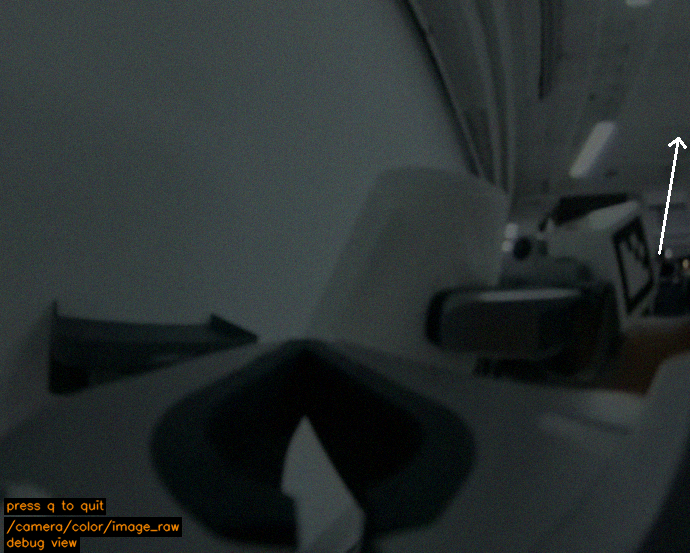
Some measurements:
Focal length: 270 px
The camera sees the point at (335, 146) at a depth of 51.2cm.
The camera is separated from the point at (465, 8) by 87.3cm.
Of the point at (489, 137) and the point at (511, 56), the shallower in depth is the point at (511, 56).
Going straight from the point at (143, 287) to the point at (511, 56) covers 198.4cm.
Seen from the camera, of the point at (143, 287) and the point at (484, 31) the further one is the point at (484, 31).
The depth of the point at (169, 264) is 26.3cm.
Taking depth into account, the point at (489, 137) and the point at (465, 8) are 156.3cm apart.
